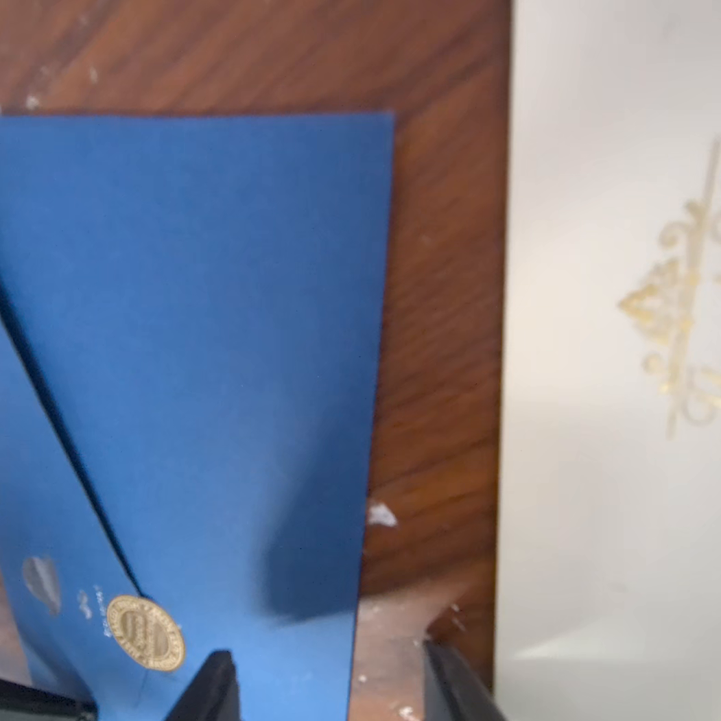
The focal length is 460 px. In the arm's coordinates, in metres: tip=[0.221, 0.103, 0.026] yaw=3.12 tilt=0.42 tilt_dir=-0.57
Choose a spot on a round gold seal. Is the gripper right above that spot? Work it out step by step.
Round gold seal: pixel (149, 636)
Going straight down, the gripper lands at: (327, 630)
Error right in the picture ≈ -0.054 m
Error up in the picture ≈ -0.017 m
Picture right, in the arm's axes = (cos(yaw), sin(yaw)) = (cos(3.12), sin(3.12)) = (-1.000, 0.022)
Picture up, in the arm's axes = (-sin(yaw), cos(yaw)) = (-0.022, -1.000)
Move = error right · picture right + error up · picture up = -0.054 · (-1.000, 0.022) + (-0.017) · (-0.022, -1.000) = (0.054, 0.016) m
New position = tip + move = (0.221, 0.103) + (0.054, 0.016) = (0.275, 0.119) m
Length of the move = √(0.054² + 0.016²) = 0.056 m
Lined up (within 0.02 m)? 0.056 ≥ 0.02, so no
